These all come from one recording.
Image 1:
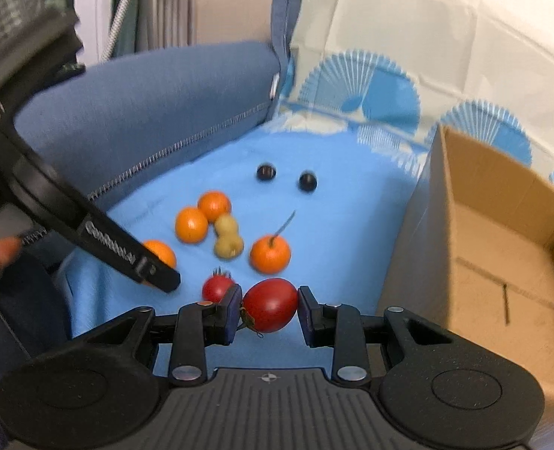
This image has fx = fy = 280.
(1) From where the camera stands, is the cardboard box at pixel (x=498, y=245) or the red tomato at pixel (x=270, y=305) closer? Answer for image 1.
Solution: The red tomato is closest.
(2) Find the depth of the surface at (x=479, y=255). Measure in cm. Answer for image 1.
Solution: I'd estimate 27.6 cm.
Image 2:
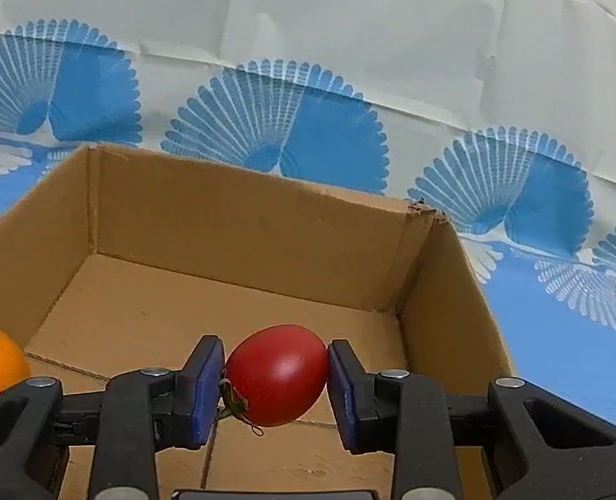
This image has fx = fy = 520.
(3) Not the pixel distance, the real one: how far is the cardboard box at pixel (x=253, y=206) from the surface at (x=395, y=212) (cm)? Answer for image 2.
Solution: Approximately 10.6 cm.
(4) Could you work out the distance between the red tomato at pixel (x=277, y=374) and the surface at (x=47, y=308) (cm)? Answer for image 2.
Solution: It comes to 27.3 cm.
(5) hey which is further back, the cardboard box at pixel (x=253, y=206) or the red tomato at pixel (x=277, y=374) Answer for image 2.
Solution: The cardboard box is further away.
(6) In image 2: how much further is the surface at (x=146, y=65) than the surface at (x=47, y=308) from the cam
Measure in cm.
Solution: The surface at (x=146, y=65) sits 22.2 cm further back.
